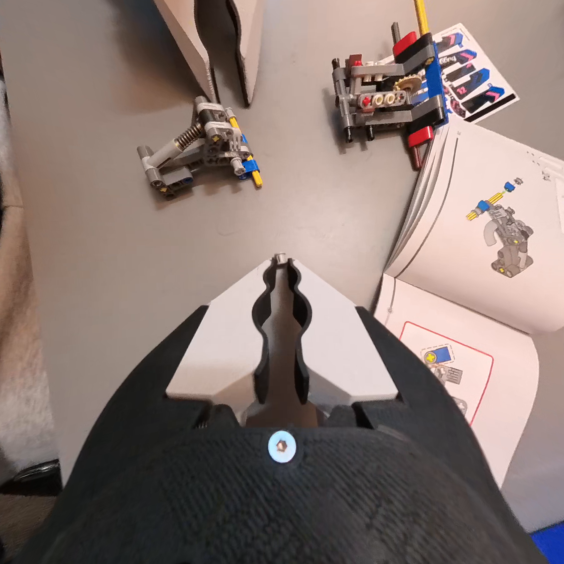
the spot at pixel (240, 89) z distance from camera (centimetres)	17.4
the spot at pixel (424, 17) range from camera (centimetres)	15.5
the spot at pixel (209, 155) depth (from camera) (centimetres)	13.5
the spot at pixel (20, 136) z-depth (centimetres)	16.0
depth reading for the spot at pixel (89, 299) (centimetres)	14.7
